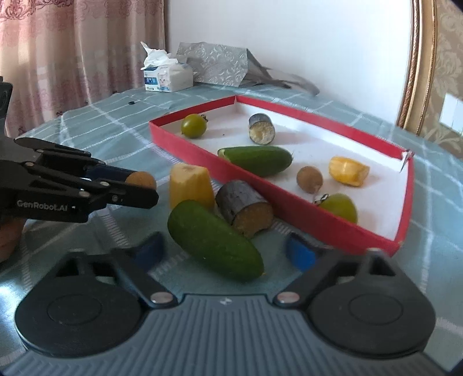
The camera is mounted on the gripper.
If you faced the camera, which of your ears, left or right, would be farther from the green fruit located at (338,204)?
right
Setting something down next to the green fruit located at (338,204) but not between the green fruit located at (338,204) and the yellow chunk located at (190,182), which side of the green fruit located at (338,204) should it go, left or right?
right
